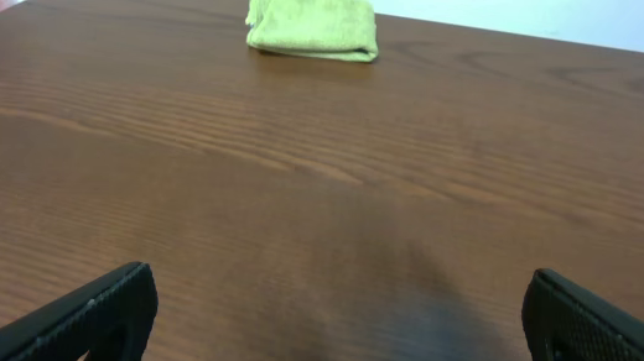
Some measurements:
Please estimate the fingertips' distance from the lime-green cloth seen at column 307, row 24. Answer in a sentence. -> The fingertips are 41.5 centimeters from the lime-green cloth.
